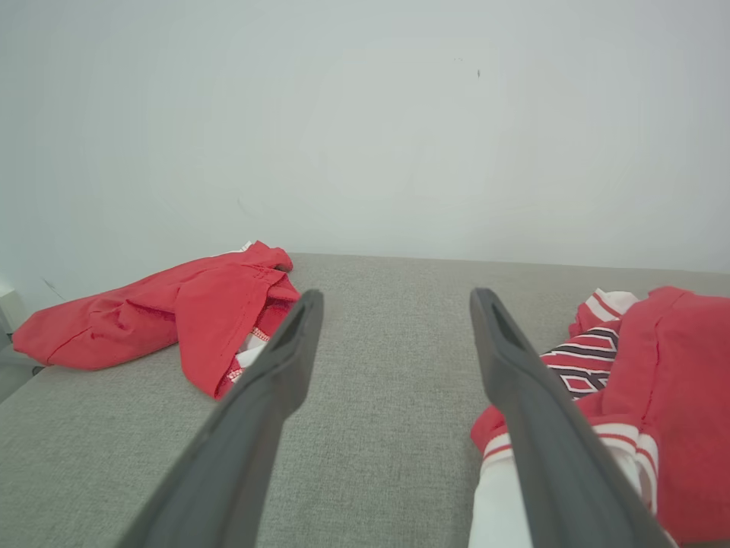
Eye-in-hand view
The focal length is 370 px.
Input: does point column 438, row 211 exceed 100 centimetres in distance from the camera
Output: No.
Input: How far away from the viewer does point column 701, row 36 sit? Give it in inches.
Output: 20 inches.
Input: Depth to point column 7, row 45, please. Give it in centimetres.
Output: 63 centimetres.
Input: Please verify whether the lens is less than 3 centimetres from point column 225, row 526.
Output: No.
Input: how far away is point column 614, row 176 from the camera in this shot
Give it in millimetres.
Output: 596 millimetres.
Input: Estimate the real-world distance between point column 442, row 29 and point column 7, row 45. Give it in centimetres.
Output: 72 centimetres.
